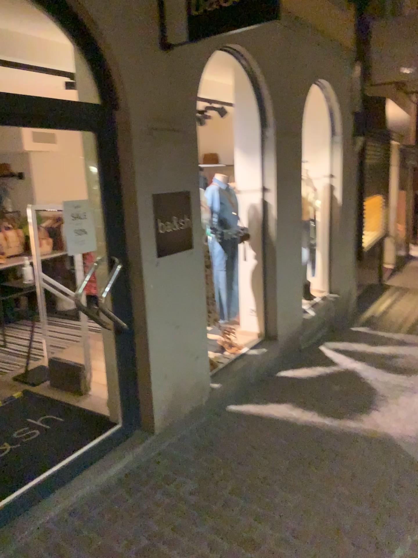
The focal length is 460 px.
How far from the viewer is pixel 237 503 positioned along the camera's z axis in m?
2.52

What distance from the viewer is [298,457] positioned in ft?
9.75

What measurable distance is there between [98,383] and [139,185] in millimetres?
1770

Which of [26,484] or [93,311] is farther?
[93,311]

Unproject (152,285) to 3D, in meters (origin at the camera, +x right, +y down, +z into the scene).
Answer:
(-0.35, 0.08, 2.95)

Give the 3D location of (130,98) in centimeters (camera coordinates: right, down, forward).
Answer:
(-44, -99, 264)

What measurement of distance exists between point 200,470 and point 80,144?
2.06 m

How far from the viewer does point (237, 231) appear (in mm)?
4211

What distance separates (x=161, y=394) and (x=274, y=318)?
1825 mm

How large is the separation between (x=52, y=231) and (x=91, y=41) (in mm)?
1626

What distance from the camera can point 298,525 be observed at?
7.70 ft

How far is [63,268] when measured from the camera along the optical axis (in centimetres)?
380

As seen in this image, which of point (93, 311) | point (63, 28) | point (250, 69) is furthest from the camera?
point (250, 69)

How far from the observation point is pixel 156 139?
286 centimetres

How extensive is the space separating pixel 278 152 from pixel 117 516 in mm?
3267

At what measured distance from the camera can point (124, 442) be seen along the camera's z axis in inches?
116

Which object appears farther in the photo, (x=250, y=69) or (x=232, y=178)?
(x=232, y=178)

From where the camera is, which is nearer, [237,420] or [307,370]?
[237,420]

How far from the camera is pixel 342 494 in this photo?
102 inches

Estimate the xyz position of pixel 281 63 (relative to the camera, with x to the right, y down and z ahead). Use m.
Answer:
(0.66, -1.89, 4.20)

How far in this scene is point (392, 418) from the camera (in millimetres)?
3531

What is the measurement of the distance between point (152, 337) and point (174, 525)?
1.09 metres

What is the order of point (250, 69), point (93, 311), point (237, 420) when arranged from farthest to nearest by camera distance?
1. point (250, 69)
2. point (237, 420)
3. point (93, 311)
